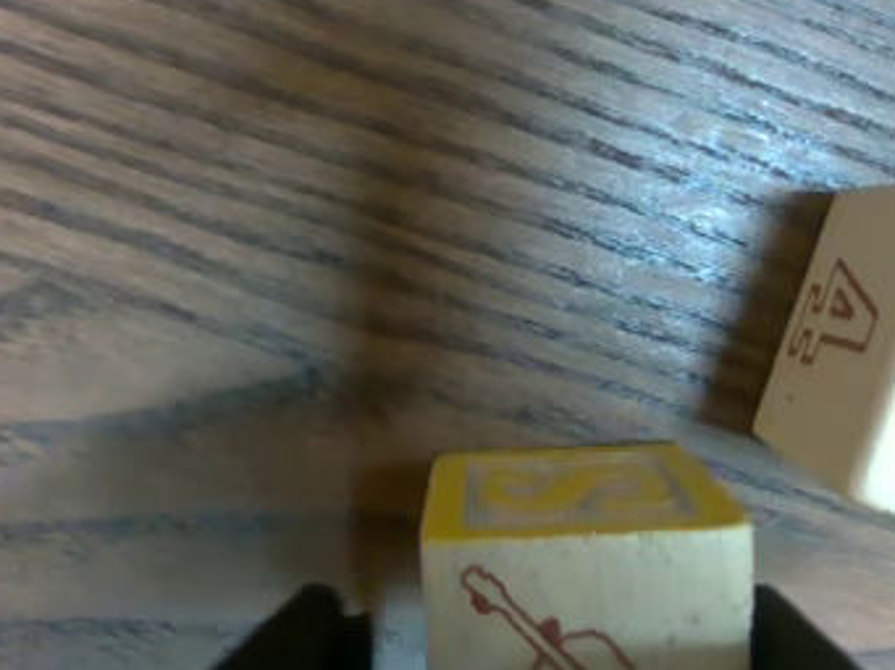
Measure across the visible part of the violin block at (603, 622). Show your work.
Actual span: about 2.9 cm
Endpoints: (426, 622), (751, 622)
Apparent span = 751 - 426 = 325 px
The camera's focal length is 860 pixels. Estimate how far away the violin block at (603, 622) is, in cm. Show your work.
Distance = focal length * actual span / apparent span = 860 * 2.9 / 325 = 7.7 cm
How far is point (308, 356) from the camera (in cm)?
10.2
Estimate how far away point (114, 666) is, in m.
0.106
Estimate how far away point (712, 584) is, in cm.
7.5
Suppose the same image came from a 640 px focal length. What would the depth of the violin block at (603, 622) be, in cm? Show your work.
Distance = focal length * actual span / apparent span = 640 * 2.9 / 325 = 5.7 cm
